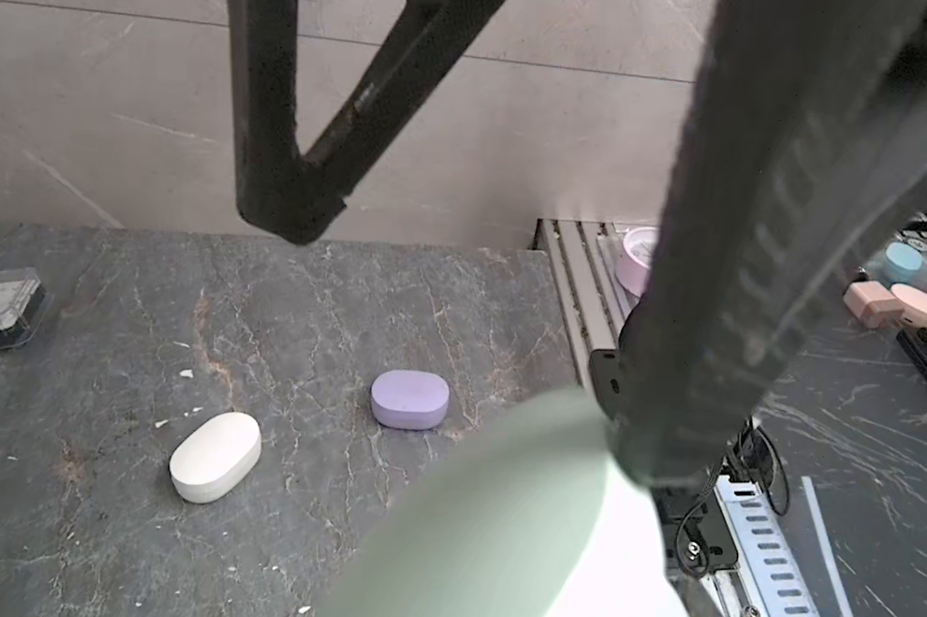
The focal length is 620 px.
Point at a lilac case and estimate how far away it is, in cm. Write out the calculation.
Position in the image: (412, 396)
Edge pixels: (371, 400), (449, 400)
Span in the image = 449 - 371 = 78 px
Real span ~ 5.9 cm
Distance from the camera = focal length * real span / span in the image = 620 * 5.9 / 78 = 46.9 cm
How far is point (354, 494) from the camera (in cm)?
43.1
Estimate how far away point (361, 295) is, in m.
0.592
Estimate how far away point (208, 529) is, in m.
0.397
